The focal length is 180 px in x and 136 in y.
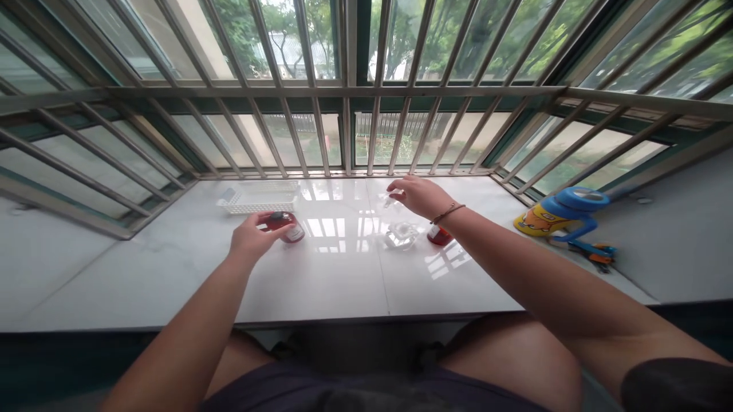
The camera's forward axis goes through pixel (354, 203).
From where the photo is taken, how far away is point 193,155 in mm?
747

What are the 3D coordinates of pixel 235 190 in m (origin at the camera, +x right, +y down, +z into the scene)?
(-0.463, -0.068, 0.686)

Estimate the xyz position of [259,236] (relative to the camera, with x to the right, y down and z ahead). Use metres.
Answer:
(-0.206, 0.093, 0.382)

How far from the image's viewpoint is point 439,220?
310 mm

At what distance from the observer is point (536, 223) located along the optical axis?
0.552m

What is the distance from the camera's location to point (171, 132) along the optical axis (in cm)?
65.2

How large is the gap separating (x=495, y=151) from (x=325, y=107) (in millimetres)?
779

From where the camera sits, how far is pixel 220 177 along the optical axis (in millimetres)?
825

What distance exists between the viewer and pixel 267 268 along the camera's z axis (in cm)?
48.8

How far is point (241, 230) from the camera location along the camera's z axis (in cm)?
37.6

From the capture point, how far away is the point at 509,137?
0.739m

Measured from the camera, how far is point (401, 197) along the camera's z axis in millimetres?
402

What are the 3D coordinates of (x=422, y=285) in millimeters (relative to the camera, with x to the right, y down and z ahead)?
(168, 269, 439)
